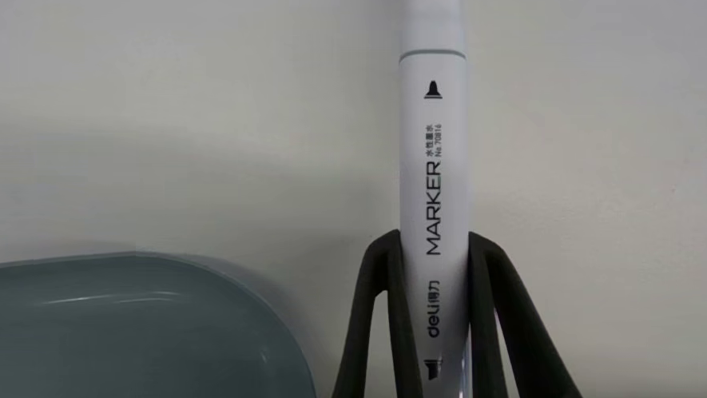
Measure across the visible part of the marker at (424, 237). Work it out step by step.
Actual size ≈ 1.5 cm
Endpoints: (401, 238), (467, 237)
Size in the image = √((467 − 401)² + (238 − 237)²) = 66 px
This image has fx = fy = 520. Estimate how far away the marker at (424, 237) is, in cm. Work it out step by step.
Depth = focal length × actual size ÷ size in the image = 520 × 1.5 ÷ 66 = 11.8 cm
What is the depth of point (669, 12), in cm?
16.6
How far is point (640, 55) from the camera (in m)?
0.166
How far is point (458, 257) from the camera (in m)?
0.113
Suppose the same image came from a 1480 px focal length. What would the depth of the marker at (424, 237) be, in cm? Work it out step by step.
Depth = focal length × actual size ÷ size in the image = 1480 × 1.5 ÷ 66 = 33.6 cm
